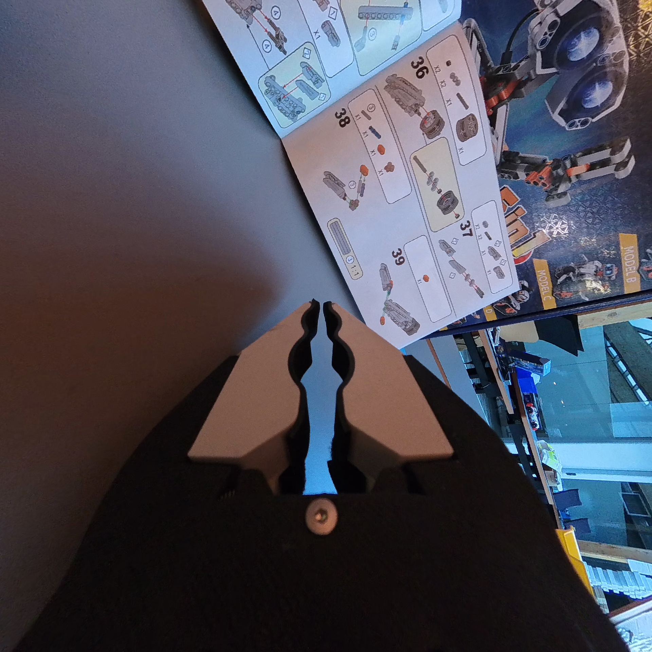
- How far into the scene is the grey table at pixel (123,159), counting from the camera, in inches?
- 3.9 inches
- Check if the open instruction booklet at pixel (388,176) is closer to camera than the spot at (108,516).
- Nope
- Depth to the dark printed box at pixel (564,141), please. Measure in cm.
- 17.1 centimeters
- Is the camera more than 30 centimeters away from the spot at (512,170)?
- Nope
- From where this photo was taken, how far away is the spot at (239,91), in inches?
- 6.5 inches
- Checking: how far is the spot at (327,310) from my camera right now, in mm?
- 123 millimeters
